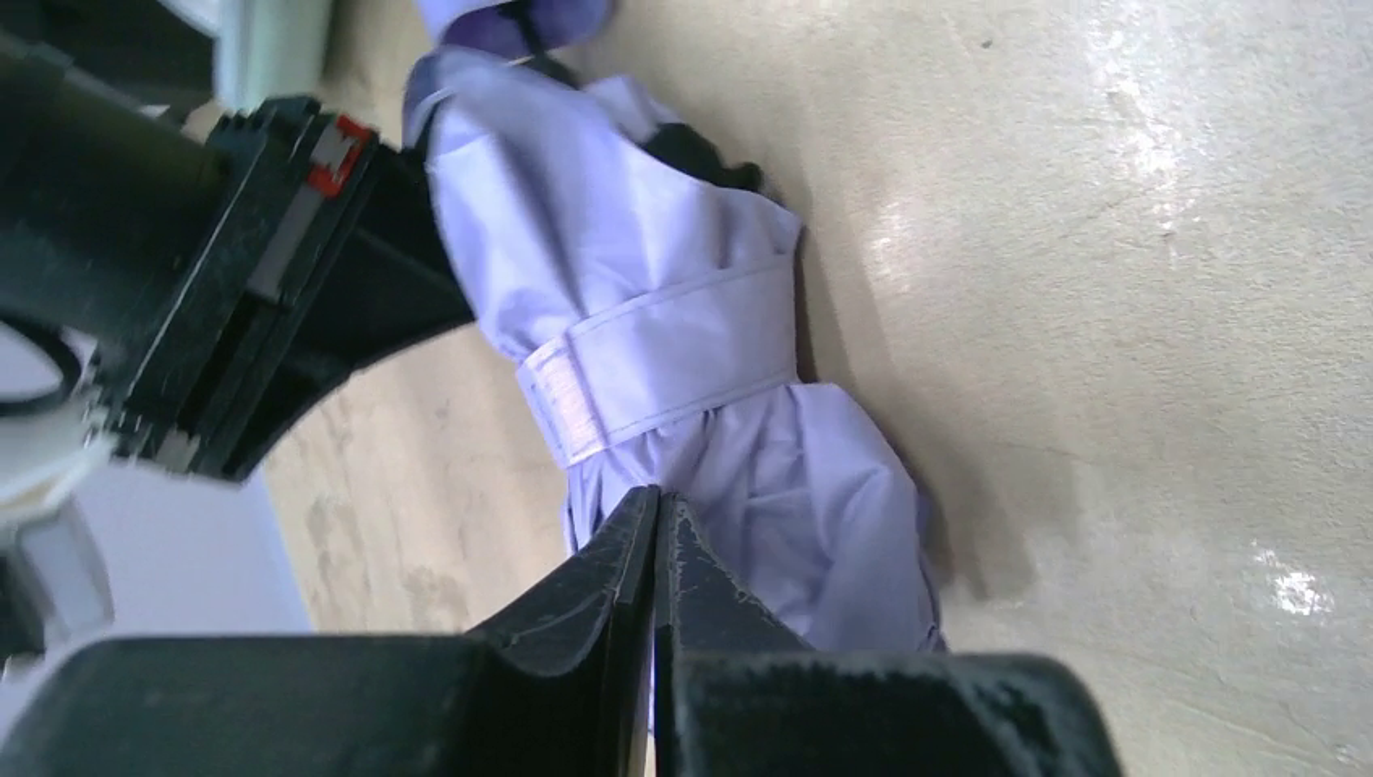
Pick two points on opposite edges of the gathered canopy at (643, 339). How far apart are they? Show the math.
Actual span: about 6.4 cm
Edges: (524, 389), (795, 278)
Span in pixels = sqrt((795 - 524)^2 + (389 - 278)^2) = 293 px
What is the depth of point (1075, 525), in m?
0.16
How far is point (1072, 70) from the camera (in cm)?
14.3
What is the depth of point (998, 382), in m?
0.17
